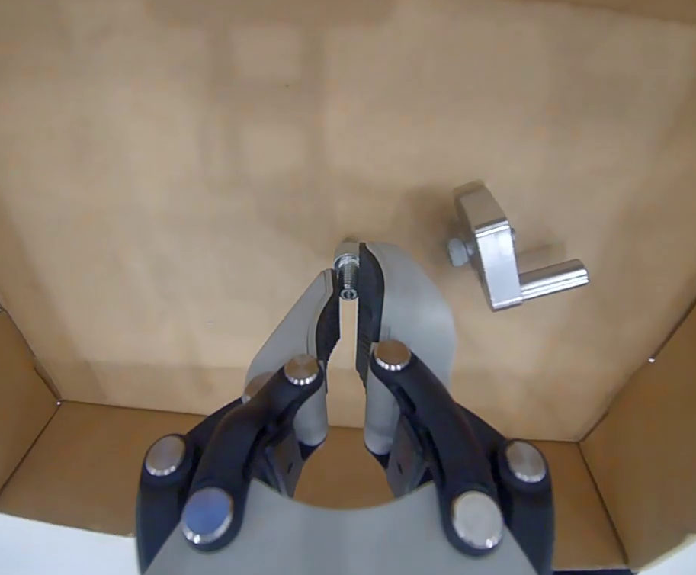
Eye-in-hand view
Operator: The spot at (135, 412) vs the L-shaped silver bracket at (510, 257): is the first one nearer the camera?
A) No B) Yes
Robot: A
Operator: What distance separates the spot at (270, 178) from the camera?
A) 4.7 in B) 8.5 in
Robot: A
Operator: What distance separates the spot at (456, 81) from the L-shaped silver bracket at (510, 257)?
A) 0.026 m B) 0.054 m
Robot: B
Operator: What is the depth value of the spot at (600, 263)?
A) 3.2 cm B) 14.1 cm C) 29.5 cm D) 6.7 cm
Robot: B
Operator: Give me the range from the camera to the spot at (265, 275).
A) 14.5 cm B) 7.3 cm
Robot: A
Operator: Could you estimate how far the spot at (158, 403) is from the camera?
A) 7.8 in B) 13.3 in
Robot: A
